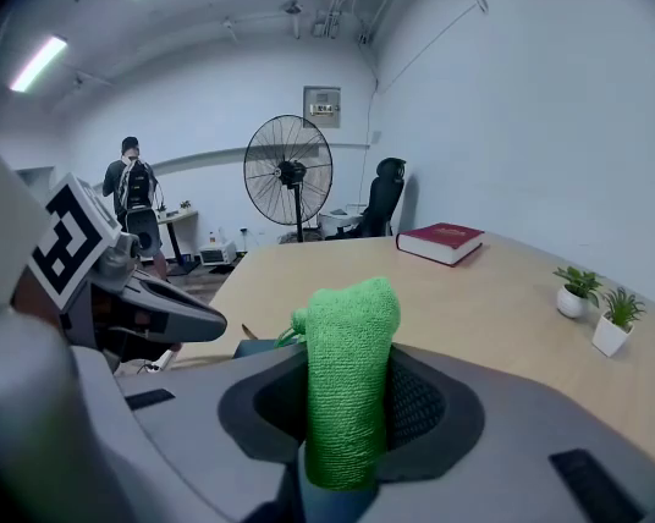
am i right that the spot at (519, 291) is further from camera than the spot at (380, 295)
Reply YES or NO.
YES
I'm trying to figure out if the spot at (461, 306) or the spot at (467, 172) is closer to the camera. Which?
The spot at (461, 306)
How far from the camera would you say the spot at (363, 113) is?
About 1.951 meters
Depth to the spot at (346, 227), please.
About 1.626 meters
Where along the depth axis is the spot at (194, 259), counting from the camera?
About 2.617 meters
